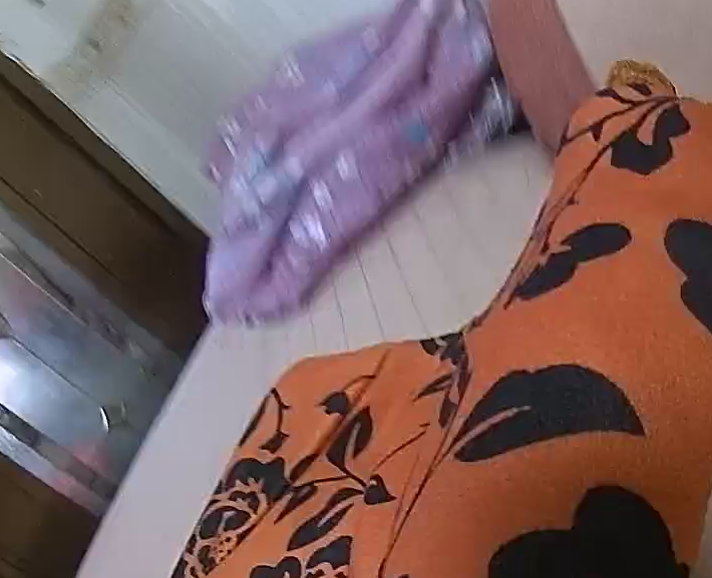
Where along the depth axis is the point at x=226, y=453, counting from the camera? Answer: 0.524 m.
Where along the depth axis is the point at x=373, y=136, counting from the camera? Answer: 0.578 m.
Where along the depth axis is the point at x=467, y=50, counting from the camera? Answer: 0.546 m.
Where along the depth axis is the point at x=255, y=55, counting from the camera? Answer: 0.997 m.
Where along the depth axis is the point at x=373, y=237, counting from the camera? Answer: 0.605 m.
Where along the depth axis is the point at x=123, y=135, counting from the camera? Answer: 1.185 m.
